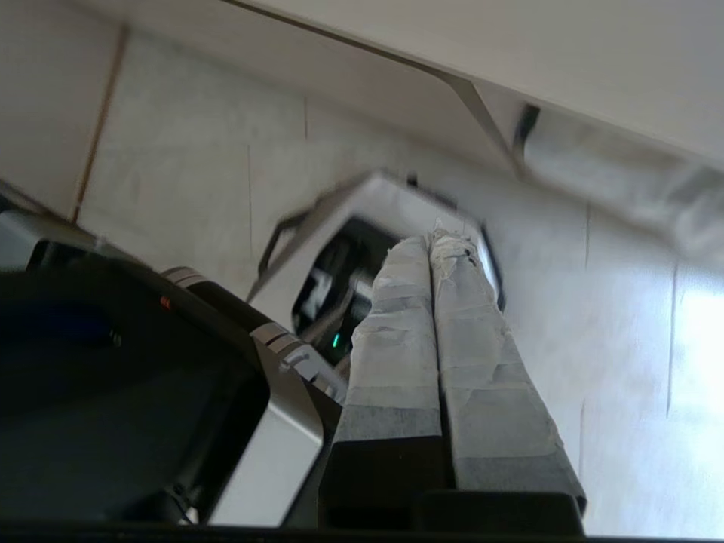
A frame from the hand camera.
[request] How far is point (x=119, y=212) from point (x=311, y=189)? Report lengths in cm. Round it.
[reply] Approximately 74 centimeters.
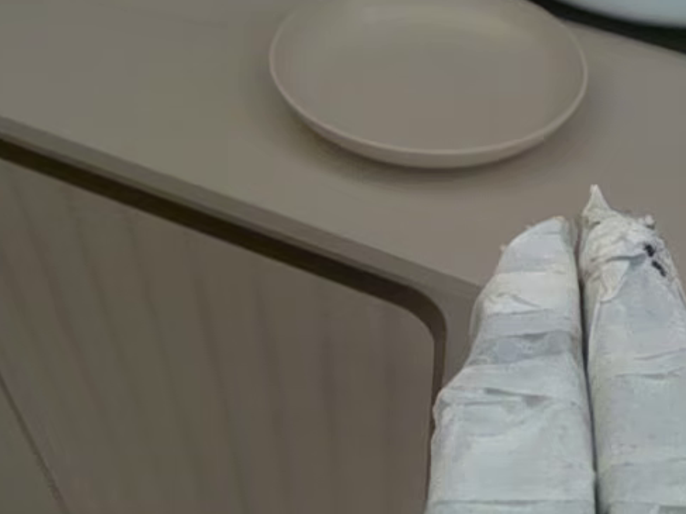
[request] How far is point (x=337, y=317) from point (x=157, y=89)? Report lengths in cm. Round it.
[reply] Approximately 19 centimeters.
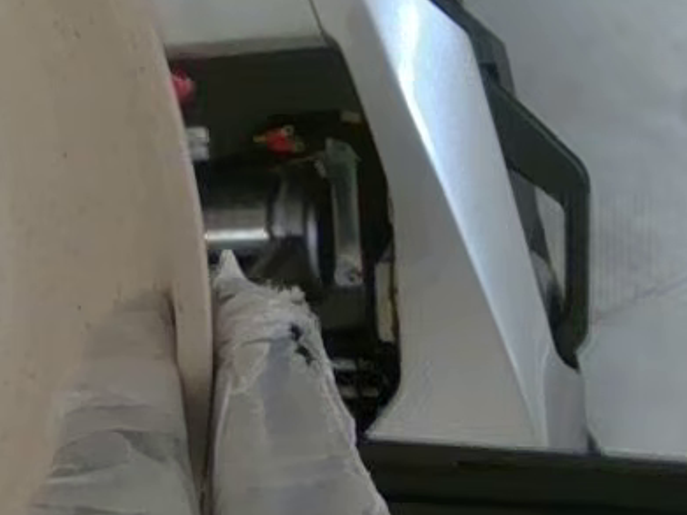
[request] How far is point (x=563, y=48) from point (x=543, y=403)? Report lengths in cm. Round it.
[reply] Approximately 35 centimeters.
